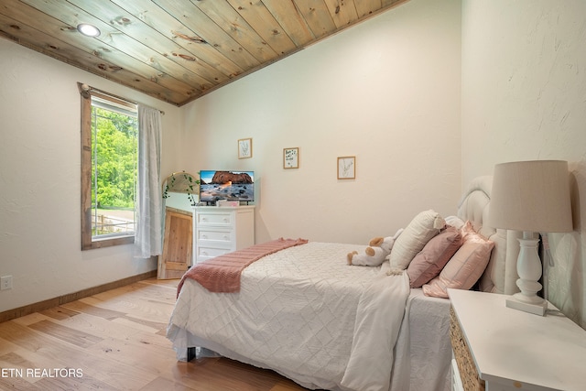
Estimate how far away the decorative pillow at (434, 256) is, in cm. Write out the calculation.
Edge pixels: (459, 230), (410, 286)
Real span ≈ 39.6 cm
Apparent span = √((459 - 410)² + (286 - 230)²) = 74 px
Focal length ≈ 270 px
Distance = focal length · real span / apparent span = 270 · 39.6 / 74 = 144.5 cm
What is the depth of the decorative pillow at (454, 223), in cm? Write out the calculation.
Edge pixels: (445, 218), (463, 225)
Real span ≈ 13.7 cm
Apparent span = √((463 - 445)² + (225 - 218)²) = 19 px
Distance = focal length · real span / apparent span = 270 · 13.7 / 19 = 194.7 cm
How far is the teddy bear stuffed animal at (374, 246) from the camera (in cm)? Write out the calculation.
Edge pixels: (347, 263), (403, 230)
Real span ≈ 45.7 cm
Apparent span = √((403 - 347)² + (263 - 230)²) = 65 px
Distance = focal length · real span / apparent span = 270 · 45.7 / 65 = 189.8 cm
